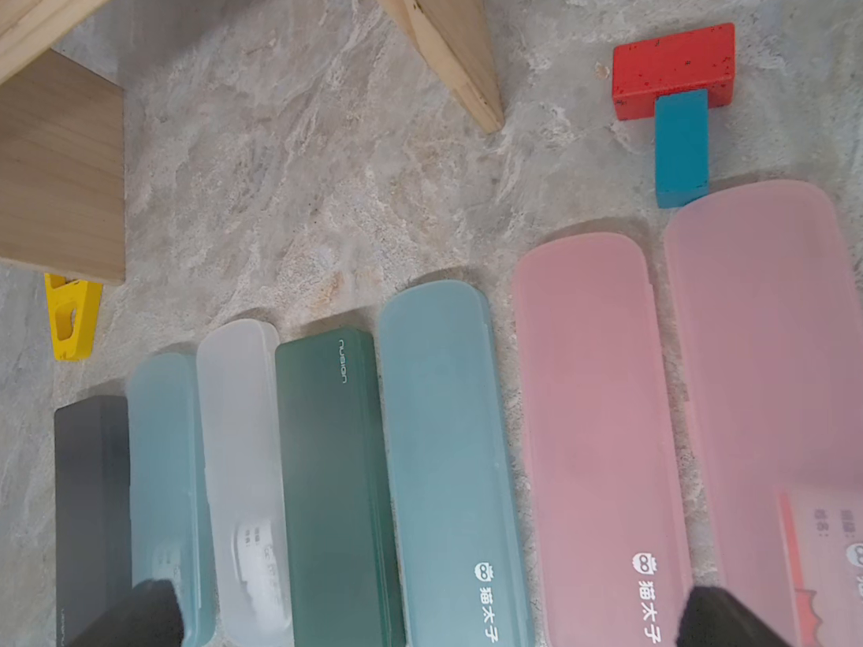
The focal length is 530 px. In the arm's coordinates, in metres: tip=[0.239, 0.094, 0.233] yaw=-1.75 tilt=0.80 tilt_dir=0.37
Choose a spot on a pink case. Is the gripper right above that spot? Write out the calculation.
Pink case: pixel (600, 442)
Spot straight below the gripper: (626, 476)
Gap right in the picture: about -0.013 m
Gap up in the picture: about 0.016 m
Picture right, in the arm's axes = (cos(yaw), sin(yaw)) = (cos(-1.75), sin(-1.75)) = (-0.178, -0.984)
Picture up, in the arm's axes = (-sin(yaw), cos(yaw)) = (0.984, -0.178)
Move = gap right * picture right + gap up * picture up = -0.013 * (-0.178, -0.984) + 0.016 * (0.984, -0.178) = (0.018, 0.010) m
Target = tip + move = (0.239, 0.094) + (0.018, 0.010) = (0.257, 0.104) m
Length of the move = sqrt(0.018^2 + 0.010^2) = 0.021 m
Lined up (within 0.02 m)? 0.021 >= 0.02, so no
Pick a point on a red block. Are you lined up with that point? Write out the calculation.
Red block: pixel (683, 61)
Spot straight below the gripper: (626, 476)
Gap right in the picture: about 0.045 m
Gap up in the picture: about 0.199 m
Picture right, in the arm's axes = (cos(yaw), sin(yaw)) = (cos(-1.75), sin(-1.75)) = (-0.178, -0.984)
Picture up, in the arm's axes = (-sin(yaw), cos(yaw)) = (0.984, -0.178)
Move = gap right * picture right + gap up * picture up = 0.045 * (-0.178, -0.984) + 0.199 * (0.984, -0.178) = (0.188, -0.080) m
Target = tip + move = (0.239, 0.094) + (0.188, -0.080) = (0.427, 0.014) m
Length of the move = sqrt(0.188^2 + (-0.080)^2) = 0.204 m
Lined up (within 0.02 m)? 0.204 >= 0.02, so no
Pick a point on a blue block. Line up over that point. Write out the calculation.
Blue block: pixel (683, 107)
Spot straight below the gripper: (626, 476)
Gap right in the picture: about 0.043 m
Gap up in the picture: about 0.178 m
Picture right, in the arm's axes = (cos(yaw), sin(yaw)) = (cos(-1.75), sin(-1.75)) = (-0.178, -0.984)
Picture up, in the arm's axes = (-sin(yaw), cos(yaw)) = (0.984, -0.178)
Move = gap right * picture right + gap up * picture up = 0.043 * (-0.178, -0.984) + 0.178 * (0.984, -0.178) = (0.167, -0.074) m
Target = tip + move = (0.239, 0.094) + (0.167, -0.074) = (0.406, 0.020) m
Length of the move = sqrt(0.167^2 + (-0.074)^2) = 0.183 m
Lined up before the move (within 0.02 m)? 0.183 >= 0.02, so no
